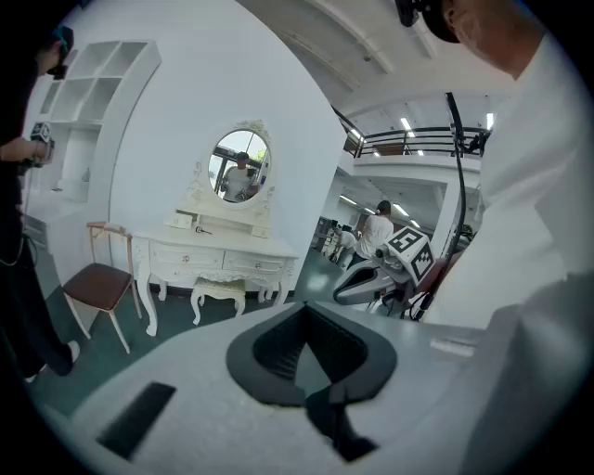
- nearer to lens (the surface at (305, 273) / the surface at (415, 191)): the surface at (305, 273)
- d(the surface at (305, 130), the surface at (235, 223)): 107.2 cm
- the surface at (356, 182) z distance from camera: 449.7 cm
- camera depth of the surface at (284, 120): 100.3 cm
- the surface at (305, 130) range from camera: 113.7 cm
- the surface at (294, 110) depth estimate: 101.0 cm
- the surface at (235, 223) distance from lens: 106.2 cm
